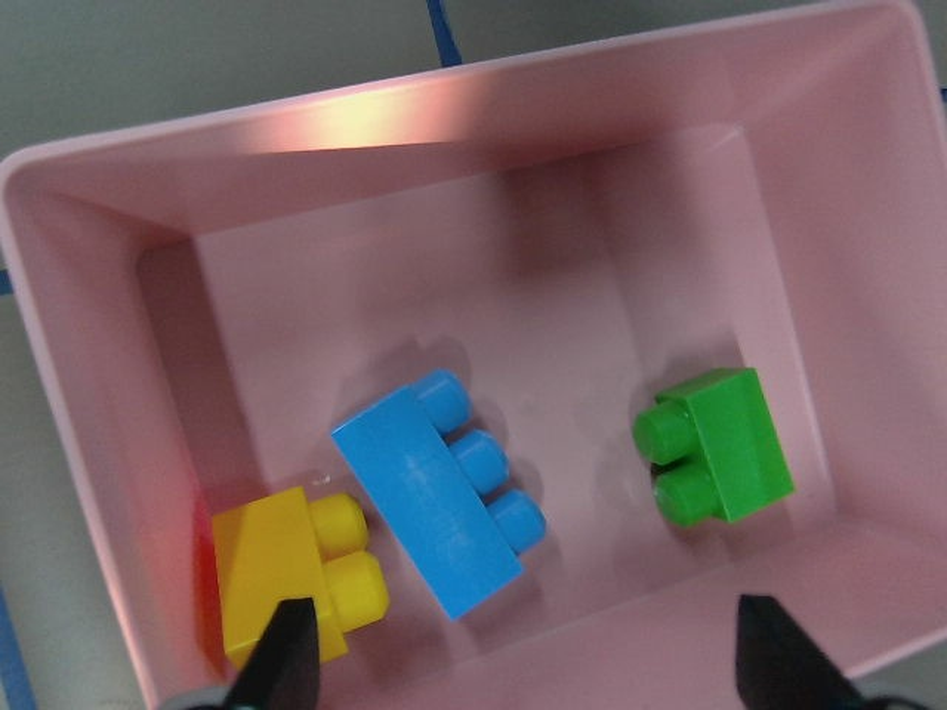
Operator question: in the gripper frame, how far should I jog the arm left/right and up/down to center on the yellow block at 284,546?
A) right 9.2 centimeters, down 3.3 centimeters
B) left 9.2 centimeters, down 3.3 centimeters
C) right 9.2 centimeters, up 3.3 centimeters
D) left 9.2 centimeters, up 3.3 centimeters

B) left 9.2 centimeters, down 3.3 centimeters

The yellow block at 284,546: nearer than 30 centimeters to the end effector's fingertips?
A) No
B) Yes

B) Yes

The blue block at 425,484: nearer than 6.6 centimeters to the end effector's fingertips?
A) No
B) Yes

A) No

